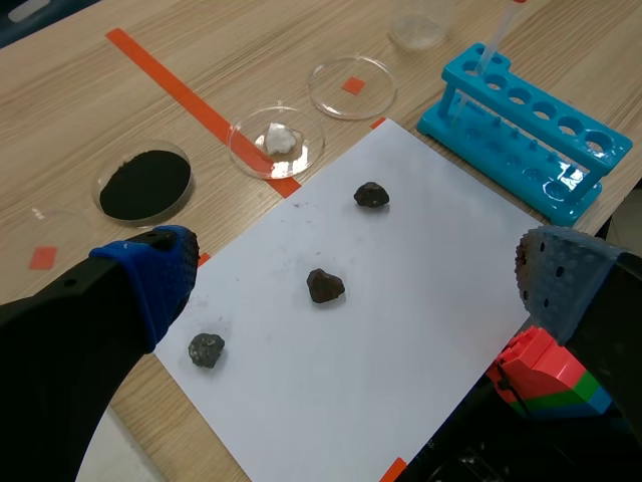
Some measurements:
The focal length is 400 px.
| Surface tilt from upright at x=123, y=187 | 87° |
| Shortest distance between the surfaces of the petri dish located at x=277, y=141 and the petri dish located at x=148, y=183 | 0.037 meters |
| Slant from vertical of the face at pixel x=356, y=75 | 90° |
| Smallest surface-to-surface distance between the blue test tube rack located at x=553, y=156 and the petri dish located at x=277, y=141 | 0.089 meters |
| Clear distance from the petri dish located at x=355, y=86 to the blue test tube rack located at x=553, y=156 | 0.042 meters |
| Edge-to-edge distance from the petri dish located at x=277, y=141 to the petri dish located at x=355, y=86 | 0.018 meters |
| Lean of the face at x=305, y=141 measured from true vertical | 90° |
